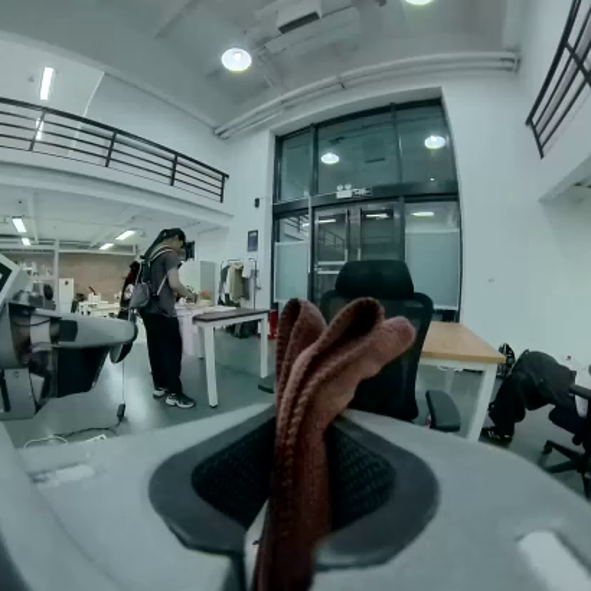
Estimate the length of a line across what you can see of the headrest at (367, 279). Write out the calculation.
True size ≈ 31.5 cm
Endpoints: (338, 279), (410, 279)
Size in pixels = 410 - 338 = 72 px
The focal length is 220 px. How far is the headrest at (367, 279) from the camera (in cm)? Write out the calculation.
Distance from the camera = focal length · true size / size in pixels = 220 · 31.5 / 72 = 96.2 cm
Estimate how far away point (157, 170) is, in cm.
316.8
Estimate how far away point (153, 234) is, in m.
4.46
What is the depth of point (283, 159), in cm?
420.4
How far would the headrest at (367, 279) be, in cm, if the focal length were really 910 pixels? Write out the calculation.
Distance from the camera = focal length · true size / size in pixels = 910 · 31.5 / 72 = 398.1 cm
